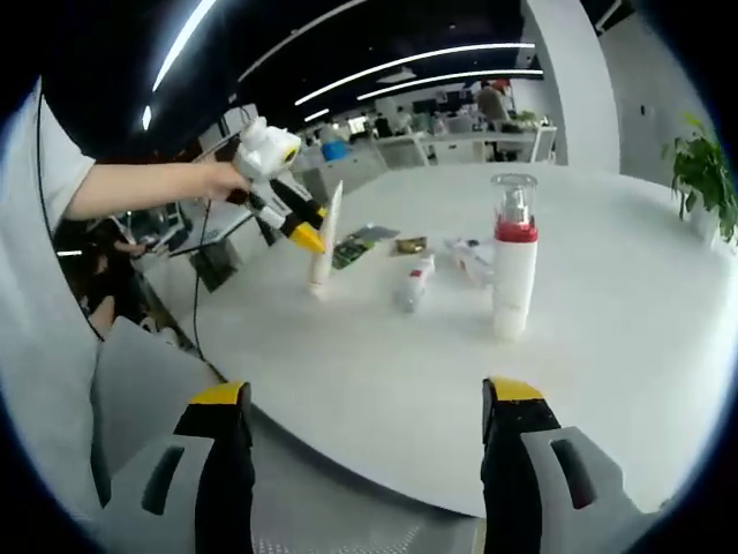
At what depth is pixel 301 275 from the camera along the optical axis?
1.594ft

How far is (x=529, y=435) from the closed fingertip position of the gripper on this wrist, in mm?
85

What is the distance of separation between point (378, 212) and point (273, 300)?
0.39m

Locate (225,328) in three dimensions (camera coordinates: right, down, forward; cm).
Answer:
(-26.3, 9.5, 40.0)

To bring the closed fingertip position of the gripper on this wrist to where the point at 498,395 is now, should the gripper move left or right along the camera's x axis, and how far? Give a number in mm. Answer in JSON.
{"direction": "right", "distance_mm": 45}

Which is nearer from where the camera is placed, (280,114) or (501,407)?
(501,407)

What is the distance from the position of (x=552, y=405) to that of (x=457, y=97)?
5.43 meters

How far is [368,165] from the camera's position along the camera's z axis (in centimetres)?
256.2

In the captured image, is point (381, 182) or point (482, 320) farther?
point (381, 182)

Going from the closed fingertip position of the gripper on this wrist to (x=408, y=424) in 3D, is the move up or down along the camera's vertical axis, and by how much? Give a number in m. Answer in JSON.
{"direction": "down", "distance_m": 0.076}

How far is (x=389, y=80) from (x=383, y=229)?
5583 mm

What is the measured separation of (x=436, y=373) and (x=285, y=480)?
186 mm

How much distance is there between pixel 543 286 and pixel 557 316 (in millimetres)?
59

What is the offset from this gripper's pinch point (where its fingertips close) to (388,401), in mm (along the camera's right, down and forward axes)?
(11, 65, 89)

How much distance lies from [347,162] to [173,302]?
2.33 metres

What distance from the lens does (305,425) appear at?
0.696 feet

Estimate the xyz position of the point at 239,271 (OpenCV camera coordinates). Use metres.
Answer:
(-0.351, -0.016, 0.618)

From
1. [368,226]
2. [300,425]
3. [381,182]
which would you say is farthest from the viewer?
[381,182]

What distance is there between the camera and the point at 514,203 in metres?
0.16

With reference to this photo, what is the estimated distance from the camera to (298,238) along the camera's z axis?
0.31 m

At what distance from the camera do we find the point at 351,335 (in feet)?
1.01

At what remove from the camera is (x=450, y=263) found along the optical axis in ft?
1.23

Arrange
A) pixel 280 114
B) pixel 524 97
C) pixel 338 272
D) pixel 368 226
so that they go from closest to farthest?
pixel 338 272, pixel 368 226, pixel 524 97, pixel 280 114

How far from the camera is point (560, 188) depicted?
51.7 centimetres

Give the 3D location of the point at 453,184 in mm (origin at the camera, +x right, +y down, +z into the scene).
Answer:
(296, -314, 741)

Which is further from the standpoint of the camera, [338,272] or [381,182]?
[381,182]

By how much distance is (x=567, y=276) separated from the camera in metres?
0.26
